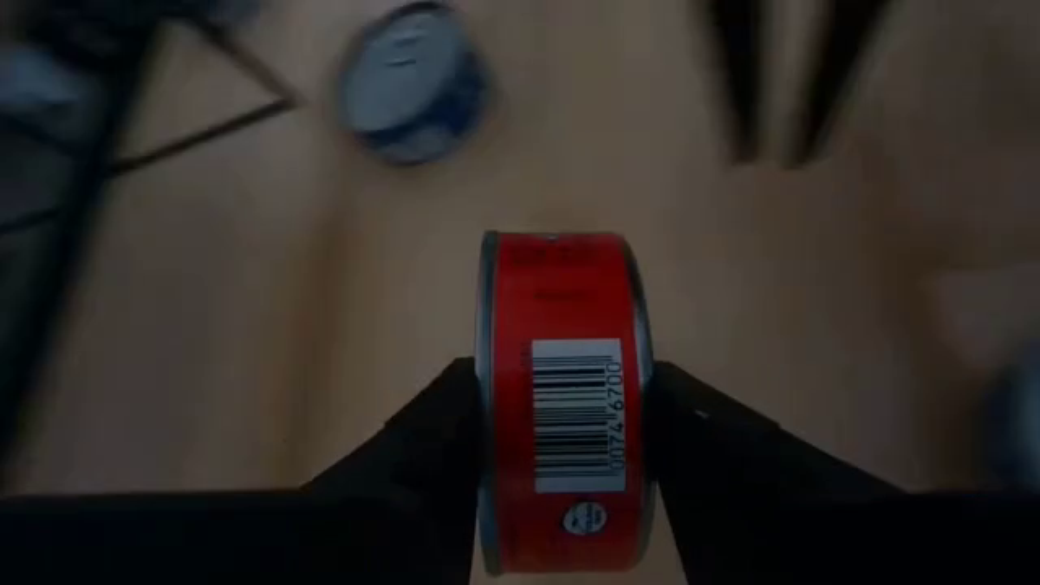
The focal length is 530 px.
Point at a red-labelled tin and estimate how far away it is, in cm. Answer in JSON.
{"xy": [564, 356], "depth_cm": 9.2}
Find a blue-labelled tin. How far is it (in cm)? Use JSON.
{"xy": [413, 88], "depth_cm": 26.7}
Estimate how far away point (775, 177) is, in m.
0.205
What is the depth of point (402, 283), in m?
0.264
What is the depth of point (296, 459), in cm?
25.1
